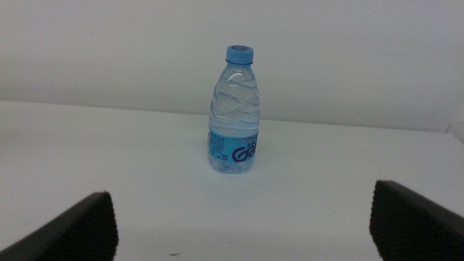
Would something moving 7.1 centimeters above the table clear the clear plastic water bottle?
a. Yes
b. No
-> b.
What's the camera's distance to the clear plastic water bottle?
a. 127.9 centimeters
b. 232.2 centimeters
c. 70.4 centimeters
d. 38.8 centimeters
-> d.
